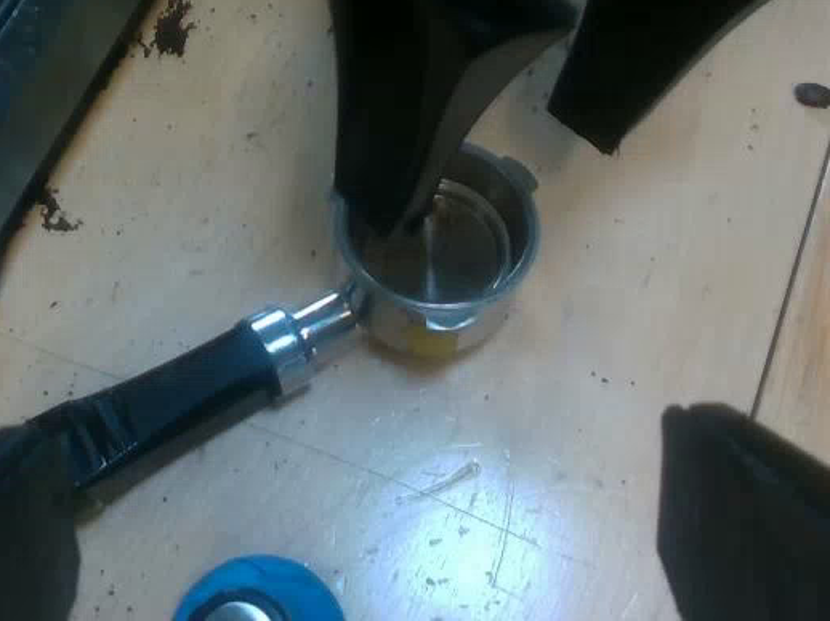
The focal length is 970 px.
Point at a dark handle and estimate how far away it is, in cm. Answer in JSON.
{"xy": [127, 421], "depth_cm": 27.3}
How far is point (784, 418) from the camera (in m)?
0.29
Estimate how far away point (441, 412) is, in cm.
29.9
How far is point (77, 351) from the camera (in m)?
0.31
